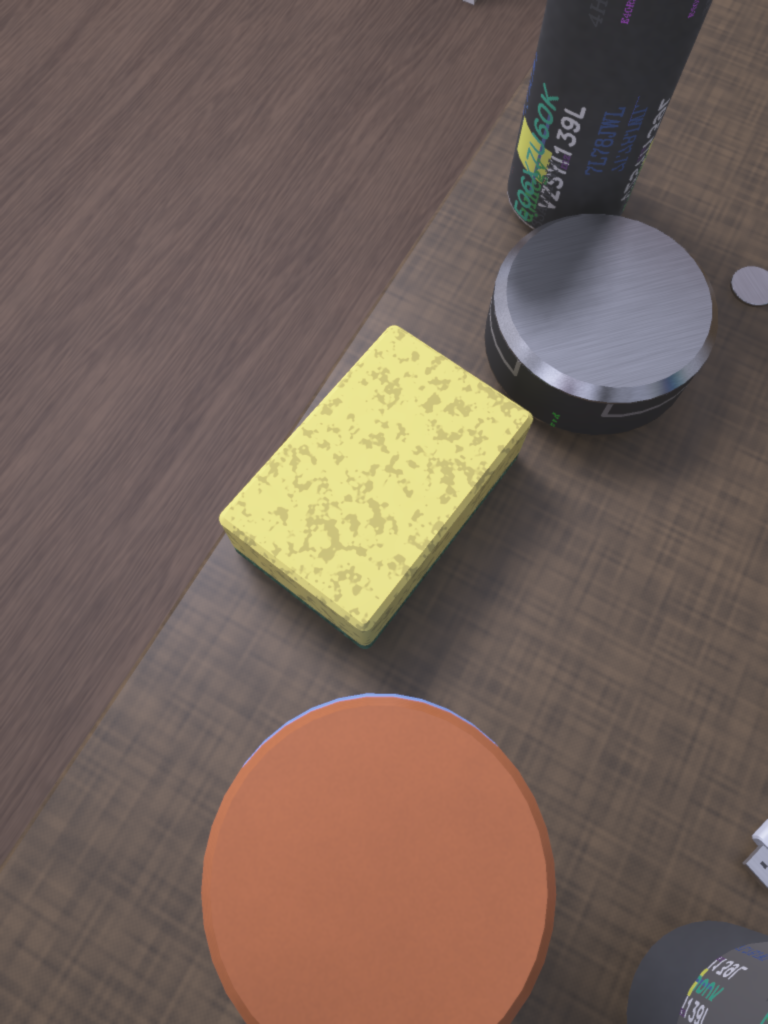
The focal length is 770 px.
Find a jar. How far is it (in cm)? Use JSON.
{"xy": [378, 872], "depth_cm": 14.0}
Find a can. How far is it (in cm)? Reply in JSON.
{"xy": [599, 323], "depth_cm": 28.5}
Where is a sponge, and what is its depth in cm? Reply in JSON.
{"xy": [376, 484], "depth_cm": 26.3}
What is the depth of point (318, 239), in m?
1.128
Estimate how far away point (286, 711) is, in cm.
27.0
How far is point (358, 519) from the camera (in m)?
0.258
